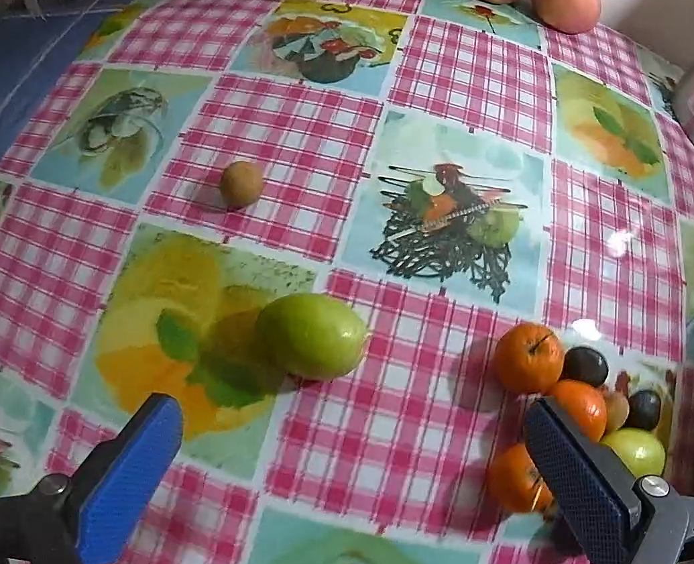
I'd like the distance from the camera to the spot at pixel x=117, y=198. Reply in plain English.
That's 0.231 metres.

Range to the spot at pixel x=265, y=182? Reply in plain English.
The spot at pixel x=265, y=182 sits about 0.239 metres away.

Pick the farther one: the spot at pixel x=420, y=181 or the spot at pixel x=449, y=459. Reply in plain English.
Farther: the spot at pixel x=420, y=181

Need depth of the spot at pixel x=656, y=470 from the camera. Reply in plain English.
Roughly 0.156 metres from the viewpoint.

